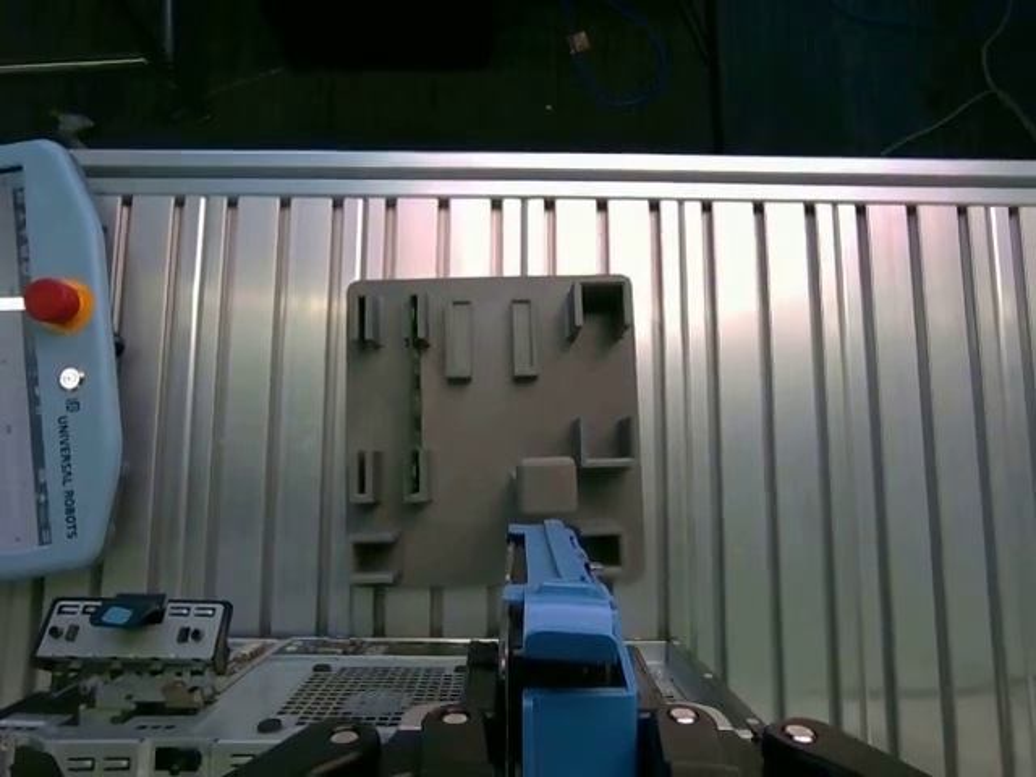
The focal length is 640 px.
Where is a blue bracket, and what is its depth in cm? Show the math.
Pixel: (577, 729)
Endpoints: (521, 655), (624, 644)
Size in the image = √((624 − 521)² + (655 − 644)²) = 104 px
Physical size ≈ 1.9 cm
Depth = focal length × physical size ÷ size in the image = 640 × 1.9 ÷ 104 = 11.7 cm
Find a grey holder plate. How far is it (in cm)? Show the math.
Pixel: (491, 405)
Endpoints: (489, 279), (497, 582)
Size in the image = √((497 − 489)² + (582 − 279)²) = 303 px
Physical size ≈ 21.4 cm
Depth = focal length × physical size ÷ size in the image = 640 × 21.4 ÷ 303 = 45.2 cm
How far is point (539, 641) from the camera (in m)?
0.113
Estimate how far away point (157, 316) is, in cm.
46.6
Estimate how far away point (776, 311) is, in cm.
47.6
